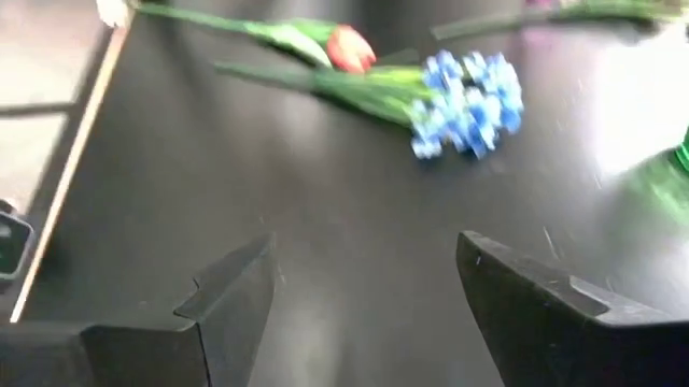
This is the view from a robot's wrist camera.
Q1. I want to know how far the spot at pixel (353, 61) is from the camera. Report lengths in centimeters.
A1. The spot at pixel (353, 61) appears at a camera distance of 35.0 centimeters.

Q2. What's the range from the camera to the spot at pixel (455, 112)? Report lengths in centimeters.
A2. Seen from the camera, the spot at pixel (455, 112) lies at a depth of 29.1 centimeters.

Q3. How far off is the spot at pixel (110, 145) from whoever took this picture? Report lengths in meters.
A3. From the lens, the spot at pixel (110, 145) is about 0.328 meters away.

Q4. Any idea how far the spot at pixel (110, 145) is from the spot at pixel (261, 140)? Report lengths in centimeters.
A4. The 3D distance between the spot at pixel (110, 145) and the spot at pixel (261, 140) comes to 14.4 centimeters.

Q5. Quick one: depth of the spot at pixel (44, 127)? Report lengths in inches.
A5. The spot at pixel (44, 127) lies at roughly 13.6 inches from the camera.

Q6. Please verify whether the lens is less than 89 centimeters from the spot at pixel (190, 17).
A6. yes

